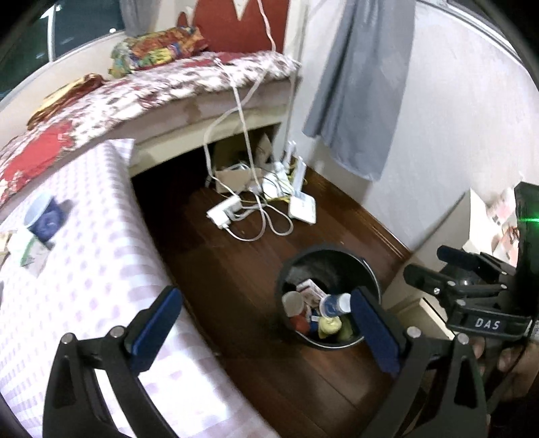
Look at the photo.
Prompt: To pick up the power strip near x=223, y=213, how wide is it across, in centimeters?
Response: 8.3

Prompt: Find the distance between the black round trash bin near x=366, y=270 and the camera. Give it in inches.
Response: 17.0

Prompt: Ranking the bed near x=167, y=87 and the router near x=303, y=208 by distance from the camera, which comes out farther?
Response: router

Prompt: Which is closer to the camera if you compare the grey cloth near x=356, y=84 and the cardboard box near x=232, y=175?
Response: grey cloth

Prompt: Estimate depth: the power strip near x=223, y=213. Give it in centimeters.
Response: 75.2

